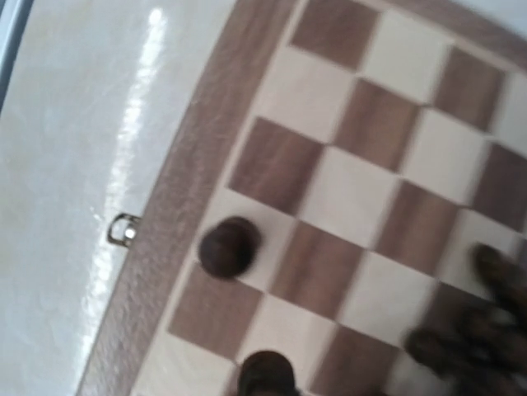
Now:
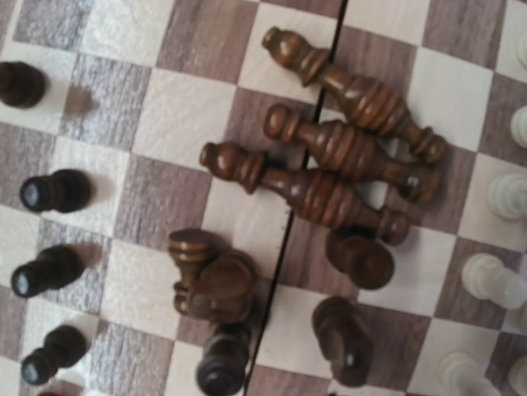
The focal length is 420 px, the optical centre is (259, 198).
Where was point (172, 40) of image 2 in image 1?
[389, 228]
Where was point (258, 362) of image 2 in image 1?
out of view
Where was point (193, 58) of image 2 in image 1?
[404, 248]
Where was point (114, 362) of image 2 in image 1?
out of view
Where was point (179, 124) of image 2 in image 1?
[382, 305]
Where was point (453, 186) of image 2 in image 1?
out of view
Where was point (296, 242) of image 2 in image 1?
out of view
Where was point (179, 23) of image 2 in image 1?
[397, 213]
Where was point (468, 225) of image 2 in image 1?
out of view
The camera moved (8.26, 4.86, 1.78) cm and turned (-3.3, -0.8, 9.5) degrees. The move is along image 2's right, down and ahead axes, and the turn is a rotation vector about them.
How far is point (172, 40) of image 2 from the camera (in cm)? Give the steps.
Match in image 1: (389, 228)
Lens distortion: too large to triangulate
Depth: about 13.9 cm
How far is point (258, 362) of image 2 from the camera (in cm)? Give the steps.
Match in image 1: out of view, so can't triangulate
Depth: about 14.5 cm
